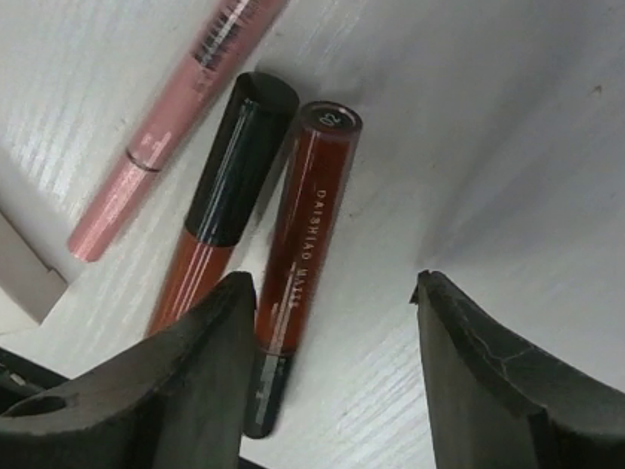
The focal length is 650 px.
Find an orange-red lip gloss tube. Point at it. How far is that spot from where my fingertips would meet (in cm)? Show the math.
Where the fingertips would meet: at (333, 283), depth ~ 15.0 cm
Orange-red lip gloss tube: at (328, 122), depth ~ 13.1 cm
Forward = object depth - fingertip depth = 13.1 - 15.0 = -1.9 cm
Right of the fingertips ~ -0.1 cm
Down from the fingertips ~ -3.5 cm
Straight-line distance = sqrt(forward**2 + right**2 + down**2) = sqrt((-1.9)**2 + (-0.1)**2 + (-3.5)**2) = 4.0 cm
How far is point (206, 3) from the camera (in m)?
0.124
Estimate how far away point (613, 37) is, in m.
0.119
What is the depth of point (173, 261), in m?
0.152
